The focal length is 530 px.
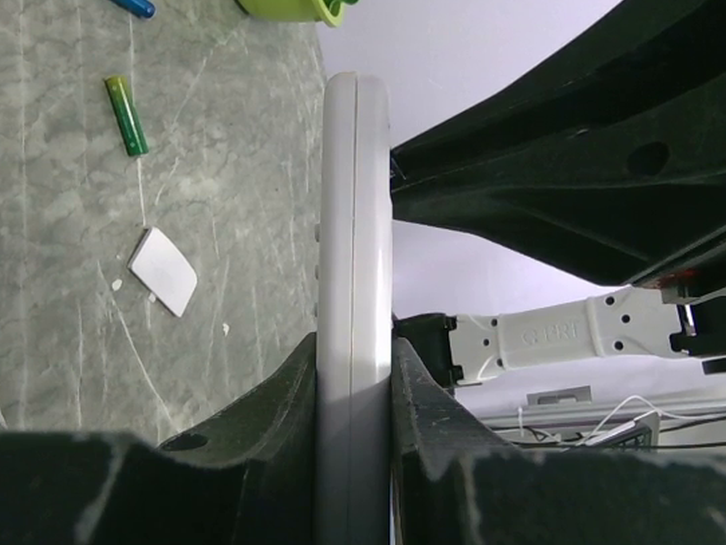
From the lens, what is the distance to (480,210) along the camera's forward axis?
15.5 centimetres

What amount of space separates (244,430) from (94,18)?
301 millimetres

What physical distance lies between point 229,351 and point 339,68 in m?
0.520

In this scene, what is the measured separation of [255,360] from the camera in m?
0.409

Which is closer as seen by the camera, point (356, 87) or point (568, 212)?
point (356, 87)

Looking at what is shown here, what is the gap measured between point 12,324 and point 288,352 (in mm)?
268

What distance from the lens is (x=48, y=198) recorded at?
24.7cm

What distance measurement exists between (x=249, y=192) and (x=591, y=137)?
361 millimetres

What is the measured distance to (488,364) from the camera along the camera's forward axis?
47.4 centimetres

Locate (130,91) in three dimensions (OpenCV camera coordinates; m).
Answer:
(-0.137, -0.107, 0.316)

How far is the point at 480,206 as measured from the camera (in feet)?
0.501

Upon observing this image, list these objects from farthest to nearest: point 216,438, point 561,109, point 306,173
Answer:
point 306,173
point 561,109
point 216,438

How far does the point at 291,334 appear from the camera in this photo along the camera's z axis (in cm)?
48.4

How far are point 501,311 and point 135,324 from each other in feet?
2.088

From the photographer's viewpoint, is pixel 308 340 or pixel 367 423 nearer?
pixel 367 423

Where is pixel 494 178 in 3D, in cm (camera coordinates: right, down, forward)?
(3.4, -2.4, 13.6)

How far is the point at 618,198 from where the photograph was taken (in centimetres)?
13.9

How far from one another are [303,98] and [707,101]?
560mm

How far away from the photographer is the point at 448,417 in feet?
0.282

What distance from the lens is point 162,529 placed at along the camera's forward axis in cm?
3.1

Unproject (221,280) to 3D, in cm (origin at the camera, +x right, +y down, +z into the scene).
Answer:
(-10.1, 0.6, 38.2)

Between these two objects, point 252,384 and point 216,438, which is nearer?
point 216,438

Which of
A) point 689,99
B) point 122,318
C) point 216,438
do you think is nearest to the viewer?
point 216,438
